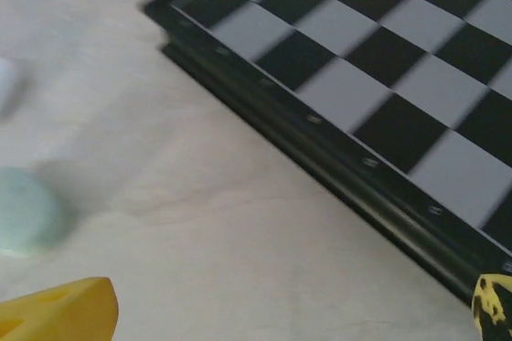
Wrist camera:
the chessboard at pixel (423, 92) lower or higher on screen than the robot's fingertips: higher
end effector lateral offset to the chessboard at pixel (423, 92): right by 8cm
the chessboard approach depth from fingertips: 14cm
